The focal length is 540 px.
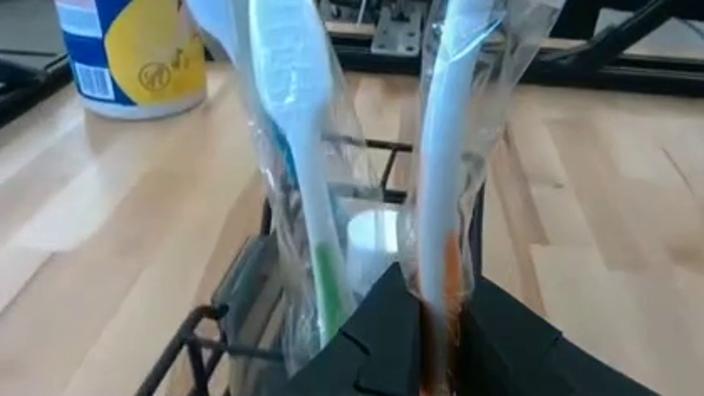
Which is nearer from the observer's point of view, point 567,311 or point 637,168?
point 567,311

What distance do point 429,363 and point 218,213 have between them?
0.287m

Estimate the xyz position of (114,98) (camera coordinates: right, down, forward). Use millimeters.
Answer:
(-192, -81, 451)

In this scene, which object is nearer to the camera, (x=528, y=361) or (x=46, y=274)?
(x=528, y=361)

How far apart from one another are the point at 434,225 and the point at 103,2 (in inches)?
16.07

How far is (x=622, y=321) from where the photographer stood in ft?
0.938

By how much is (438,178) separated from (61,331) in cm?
25.3

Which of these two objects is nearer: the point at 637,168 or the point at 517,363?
the point at 517,363

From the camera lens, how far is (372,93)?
1.737 ft

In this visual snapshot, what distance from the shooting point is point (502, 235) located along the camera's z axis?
1.144 ft

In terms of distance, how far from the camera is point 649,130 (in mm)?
495

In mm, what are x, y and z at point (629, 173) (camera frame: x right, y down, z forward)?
(222, -19, 421)

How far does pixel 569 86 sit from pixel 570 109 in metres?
0.066

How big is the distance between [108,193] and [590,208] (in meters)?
0.335

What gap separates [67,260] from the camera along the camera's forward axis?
1.040 feet

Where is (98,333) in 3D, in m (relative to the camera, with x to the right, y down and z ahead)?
(-0.123, 0.066, 0.271)

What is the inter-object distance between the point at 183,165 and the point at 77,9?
14.4cm

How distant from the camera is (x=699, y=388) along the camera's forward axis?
0.248 meters

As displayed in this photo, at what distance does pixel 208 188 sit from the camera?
1.261ft

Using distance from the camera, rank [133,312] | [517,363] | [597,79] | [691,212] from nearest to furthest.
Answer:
[517,363] → [133,312] → [691,212] → [597,79]

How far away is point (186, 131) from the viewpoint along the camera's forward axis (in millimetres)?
459

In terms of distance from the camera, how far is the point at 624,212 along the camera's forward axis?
37.4cm

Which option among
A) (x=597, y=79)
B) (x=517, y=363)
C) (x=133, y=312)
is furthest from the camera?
(x=597, y=79)
